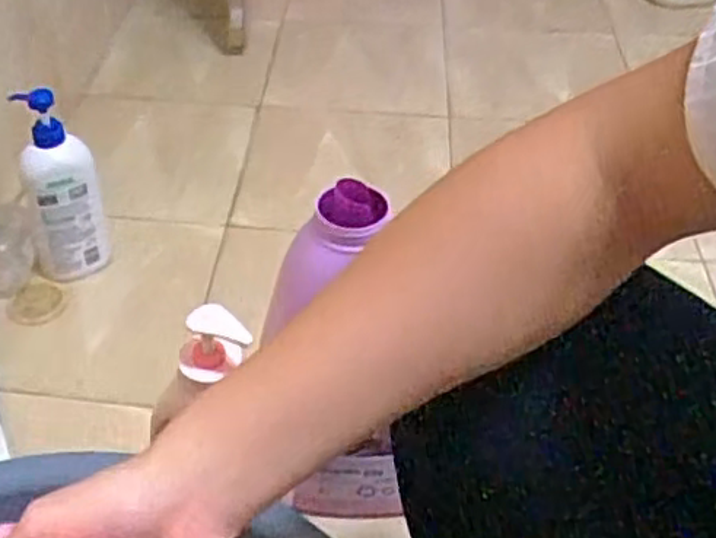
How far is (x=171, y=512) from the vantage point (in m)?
0.359

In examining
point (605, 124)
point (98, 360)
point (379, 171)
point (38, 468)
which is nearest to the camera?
point (605, 124)

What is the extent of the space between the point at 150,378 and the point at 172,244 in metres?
0.176

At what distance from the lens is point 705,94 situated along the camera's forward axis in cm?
29.6

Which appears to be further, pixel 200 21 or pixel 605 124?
pixel 200 21

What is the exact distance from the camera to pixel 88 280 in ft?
3.261

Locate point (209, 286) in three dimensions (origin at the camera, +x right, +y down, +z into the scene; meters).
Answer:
(-0.182, 0.022, 1.023)

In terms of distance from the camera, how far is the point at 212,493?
1.182 feet

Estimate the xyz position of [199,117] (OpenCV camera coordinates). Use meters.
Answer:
(-0.248, -0.237, 1.285)

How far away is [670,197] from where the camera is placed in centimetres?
33.9

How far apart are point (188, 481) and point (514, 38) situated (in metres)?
1.198

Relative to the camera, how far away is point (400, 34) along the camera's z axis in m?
1.507

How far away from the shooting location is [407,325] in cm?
35.3

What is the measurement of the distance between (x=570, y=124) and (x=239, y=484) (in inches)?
8.00

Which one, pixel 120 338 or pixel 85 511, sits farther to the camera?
pixel 120 338

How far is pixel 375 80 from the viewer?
1.388 m

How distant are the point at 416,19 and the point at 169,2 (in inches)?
17.95

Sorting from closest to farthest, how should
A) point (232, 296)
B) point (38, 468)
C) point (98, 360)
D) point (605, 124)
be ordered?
point (605, 124), point (38, 468), point (98, 360), point (232, 296)

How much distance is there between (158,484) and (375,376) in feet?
0.338

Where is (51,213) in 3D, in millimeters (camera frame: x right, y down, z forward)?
(-349, -62, 926)

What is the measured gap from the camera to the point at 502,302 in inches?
13.88

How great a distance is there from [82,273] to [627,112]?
0.786 meters

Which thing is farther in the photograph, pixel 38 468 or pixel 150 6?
pixel 150 6
